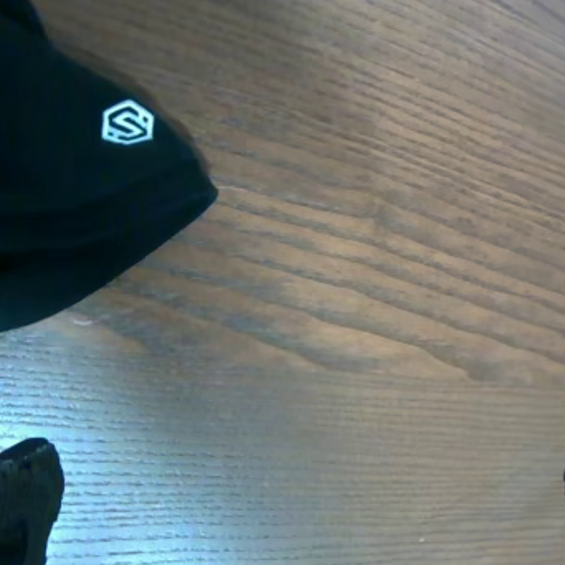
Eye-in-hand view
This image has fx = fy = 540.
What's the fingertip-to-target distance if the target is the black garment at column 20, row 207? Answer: 13.6 cm
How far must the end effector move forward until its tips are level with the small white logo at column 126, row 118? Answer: 12.4 cm
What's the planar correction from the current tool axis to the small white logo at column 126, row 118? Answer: Left 6.7 cm, up 3.9 cm
